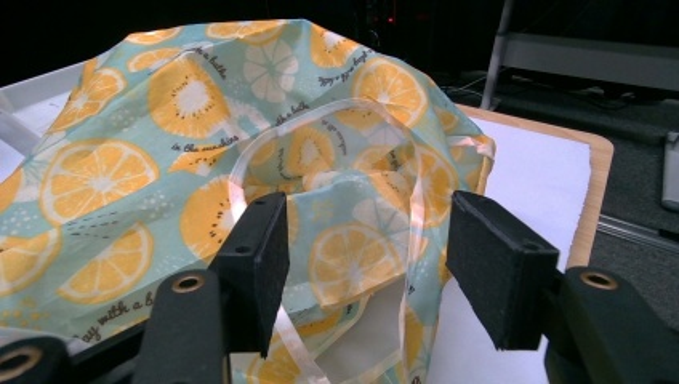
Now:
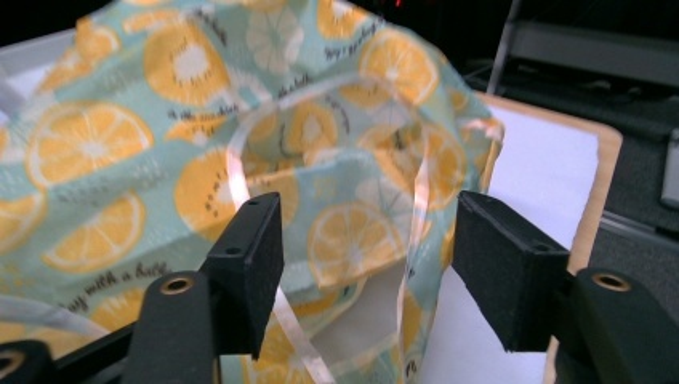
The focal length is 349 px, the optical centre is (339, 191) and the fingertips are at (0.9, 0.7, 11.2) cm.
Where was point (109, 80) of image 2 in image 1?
[116, 118]
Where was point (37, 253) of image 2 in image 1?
[53, 287]
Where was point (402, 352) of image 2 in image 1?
[407, 368]
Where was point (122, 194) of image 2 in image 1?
[131, 226]
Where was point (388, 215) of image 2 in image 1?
[385, 233]
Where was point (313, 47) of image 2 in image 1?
[307, 76]
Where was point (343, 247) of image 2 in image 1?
[343, 266]
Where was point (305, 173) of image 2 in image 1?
[303, 197]
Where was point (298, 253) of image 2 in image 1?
[300, 275]
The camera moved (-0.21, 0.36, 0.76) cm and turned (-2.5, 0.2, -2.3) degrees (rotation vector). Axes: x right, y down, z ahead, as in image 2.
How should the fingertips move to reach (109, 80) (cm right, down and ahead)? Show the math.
Same point in image 1: (116, 118)
Lens distortion: small
Without the rotation = (116, 118) rotated by (2.5, -0.2, 2.3) degrees = (115, 93)
Disparity in y = 93 - 80 = 13 px
Pixels from centre = 93 - 191 = -98 px
Depth = (focal length * move down - pixels from centre * move ahead) / disparity = (349 * 0.36 - (-98) * 0.76) / 13 = (125.64 - (-74.48)) / 13 = 200.12 / 13 = 15.4 cm
Right of the camera = (x - centre x) * depth / focal length = (109 - 339) * 15.4 / 349 = -10.1 cm
Down from the camera = (y - centre y) * depth / focal length = (80 - 191) * 15.4 / 349 = -4.9 cm
Offset = (right, down, depth) - fingertips = (-10.1, -4.9, 15.4) - (0.9, 0.7, 11.2) = (-11.0, -5.6, 4.2) cm
Is that point where the fingertips would close? no
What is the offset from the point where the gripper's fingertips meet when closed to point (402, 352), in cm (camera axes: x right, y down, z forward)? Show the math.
Same point in image 1: (407, 368)
Lens distortion: small
Without the rotation = (407, 368) rotated by (2.5, -0.2, 2.3) degrees = (398, 352)
Disparity in x = 398 - 402 = -4 px, too small to triangulate
Depth by eye: about 16.8 cm
Right of the camera = (x - centre x) * depth / focal length = (402 - 339) * 16.8 / 349 = 3.0 cm
Down from the camera = (y - centre y) * depth / focal length = (352 - 191) * 16.8 / 349 = 7.8 cm
Offset = (right, down, depth) - fingertips = (3.0, 7.8, 16.8) - (0.9, 0.7, 11.2) = (2.1, 7.1, 5.6) cm
Is that point where the fingertips would close? no
